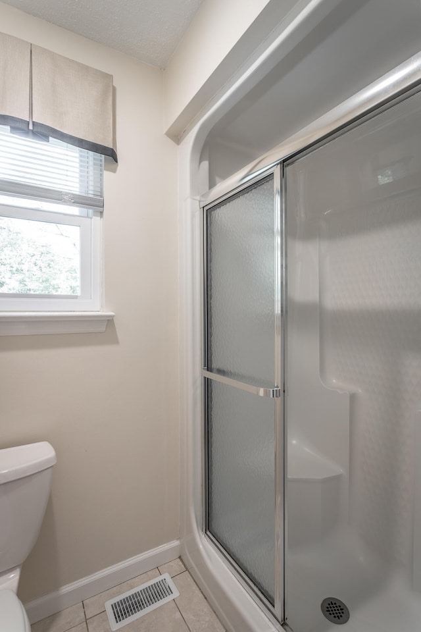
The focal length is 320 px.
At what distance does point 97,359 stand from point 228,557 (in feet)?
3.31

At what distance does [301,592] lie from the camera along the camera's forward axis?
1.28m

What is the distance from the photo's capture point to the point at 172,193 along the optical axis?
160cm

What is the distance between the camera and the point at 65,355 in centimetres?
135

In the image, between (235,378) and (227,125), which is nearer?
(235,378)

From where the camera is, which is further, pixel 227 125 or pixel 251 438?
pixel 227 125

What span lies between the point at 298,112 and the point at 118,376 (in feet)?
5.03

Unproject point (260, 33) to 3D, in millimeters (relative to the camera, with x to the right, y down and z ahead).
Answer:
(160, -900, 1021)

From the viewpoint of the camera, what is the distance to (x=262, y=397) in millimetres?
1167

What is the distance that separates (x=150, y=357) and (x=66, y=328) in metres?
0.41

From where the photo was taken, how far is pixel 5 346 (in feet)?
4.07

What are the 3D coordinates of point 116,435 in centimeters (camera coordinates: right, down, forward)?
(-43, 55, 147)

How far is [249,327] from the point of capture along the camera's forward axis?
1.23 meters

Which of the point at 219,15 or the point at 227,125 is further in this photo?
the point at 227,125

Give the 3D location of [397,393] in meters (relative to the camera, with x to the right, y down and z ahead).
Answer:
(0.84, 0.35, 1.44)

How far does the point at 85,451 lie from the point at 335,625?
1169 millimetres

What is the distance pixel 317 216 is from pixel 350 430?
115 cm

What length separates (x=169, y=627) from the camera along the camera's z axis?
1.24 meters

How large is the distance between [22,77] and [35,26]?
9.3 inches

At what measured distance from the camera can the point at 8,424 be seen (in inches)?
48.8

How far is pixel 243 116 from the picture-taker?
1.53m
